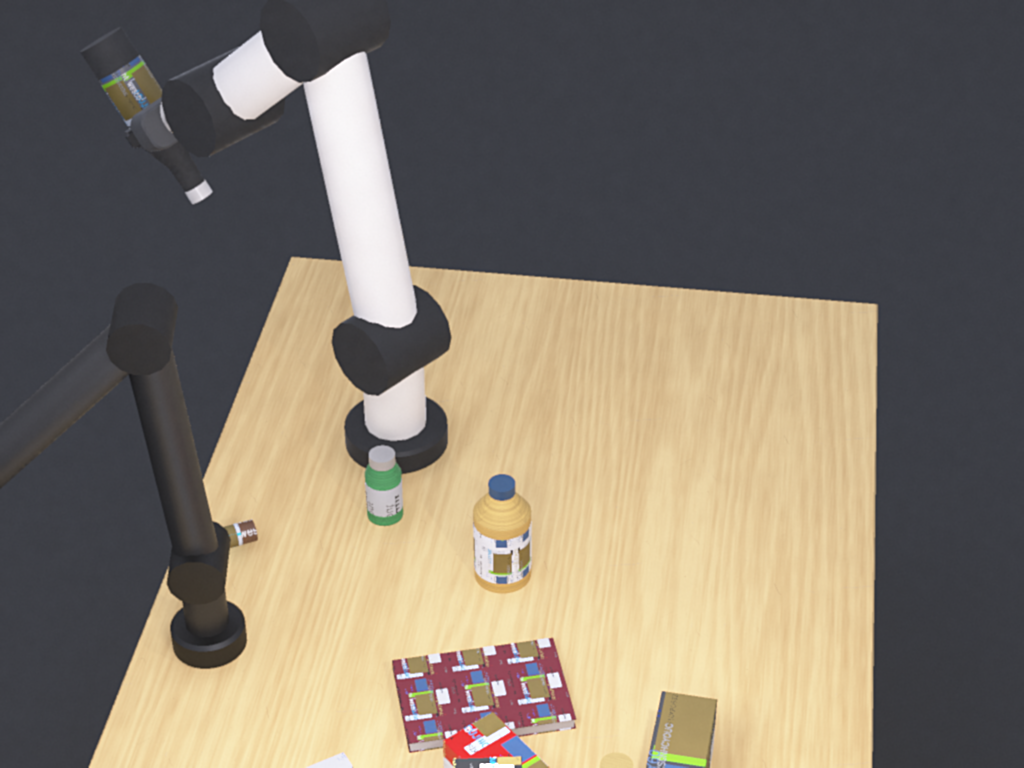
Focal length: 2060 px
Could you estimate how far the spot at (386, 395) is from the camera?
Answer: 2.43 metres
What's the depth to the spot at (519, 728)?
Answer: 2.14 metres
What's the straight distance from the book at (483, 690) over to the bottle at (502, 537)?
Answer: 0.18 metres
